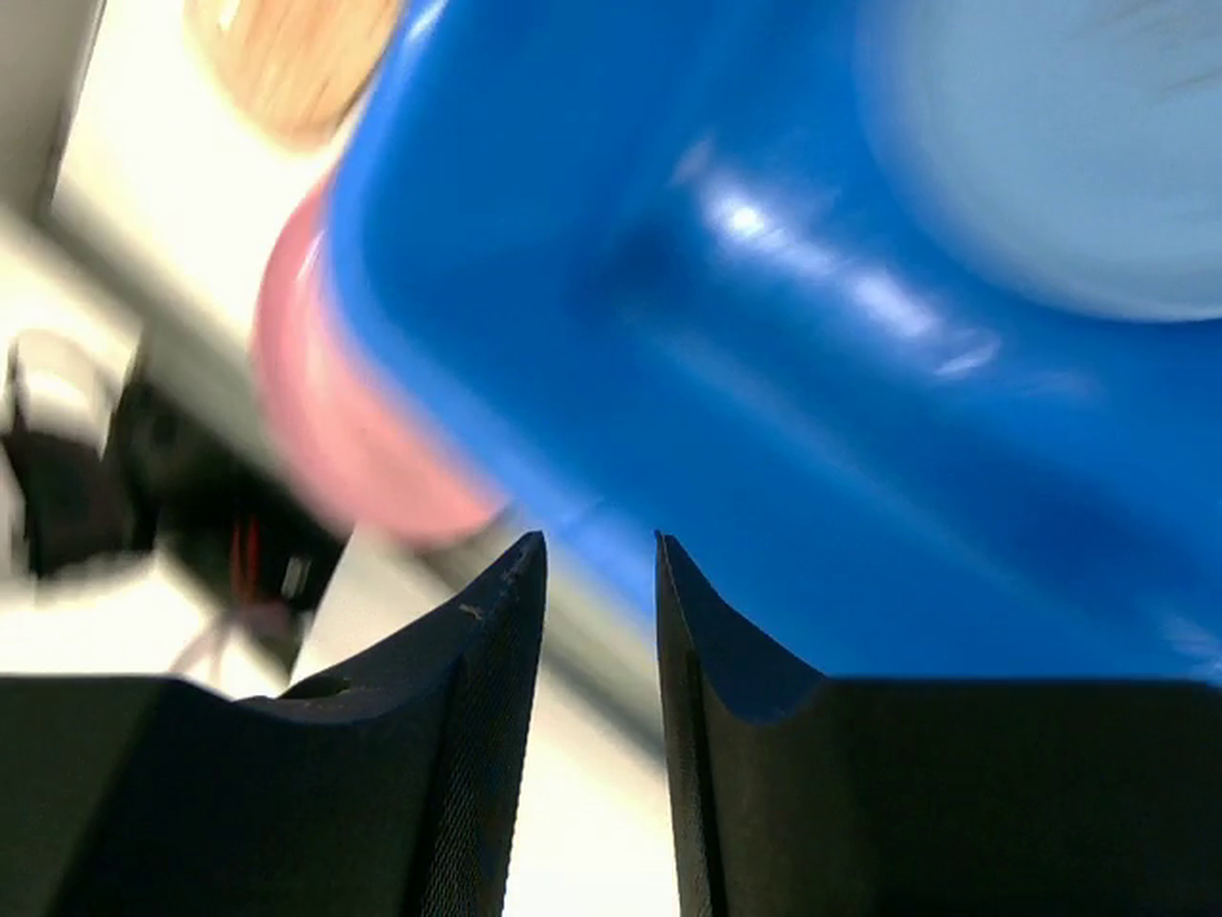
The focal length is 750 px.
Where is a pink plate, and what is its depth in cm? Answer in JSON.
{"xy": [367, 463], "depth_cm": 41.3}
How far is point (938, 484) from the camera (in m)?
0.307
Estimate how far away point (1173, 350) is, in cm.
27.2
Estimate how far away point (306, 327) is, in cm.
41.9
